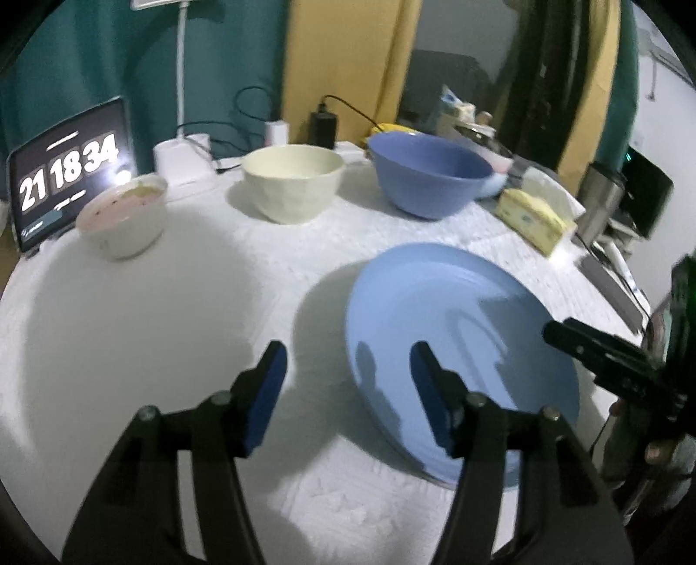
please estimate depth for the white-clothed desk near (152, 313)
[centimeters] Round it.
18 centimeters.
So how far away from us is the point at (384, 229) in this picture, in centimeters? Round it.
31 centimeters.
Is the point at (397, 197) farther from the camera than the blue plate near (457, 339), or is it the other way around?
The point at (397, 197).
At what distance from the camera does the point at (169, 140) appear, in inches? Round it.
12 inches.
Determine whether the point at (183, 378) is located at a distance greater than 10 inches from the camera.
No.
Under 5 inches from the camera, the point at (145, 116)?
No.
